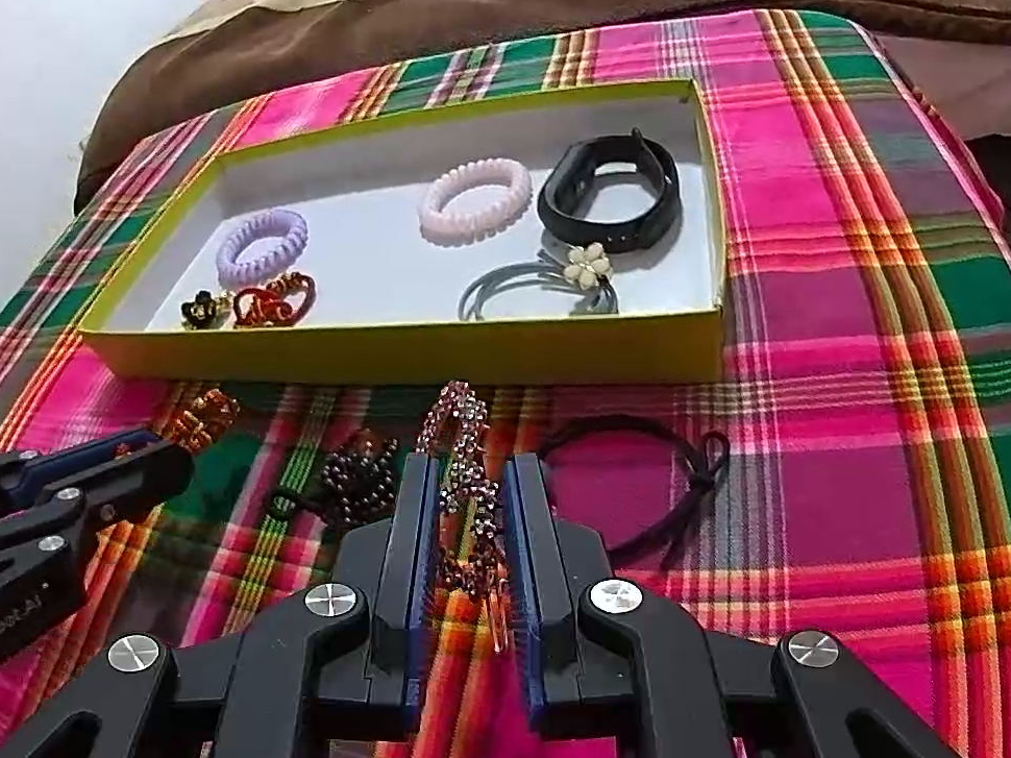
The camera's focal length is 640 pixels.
[request] Nudging the plaid cloth at (x=912, y=499) so it sits further from the image's vertical centre line means moving it which way, left or right?
A. left
B. right
[reply] B
[request] With col = int(2 * x / width), which index would the plaid cloth at (x=912, y=499) get, column 0 or column 1?
A. column 0
B. column 1
[reply] B
